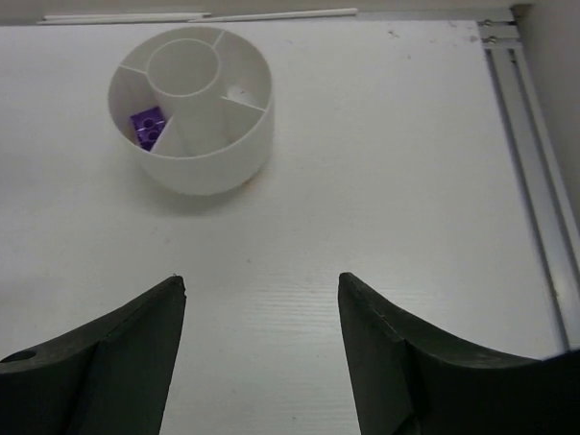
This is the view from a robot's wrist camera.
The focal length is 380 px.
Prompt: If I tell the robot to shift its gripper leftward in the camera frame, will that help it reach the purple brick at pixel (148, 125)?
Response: yes

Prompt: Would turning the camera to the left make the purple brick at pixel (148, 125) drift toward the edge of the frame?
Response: no

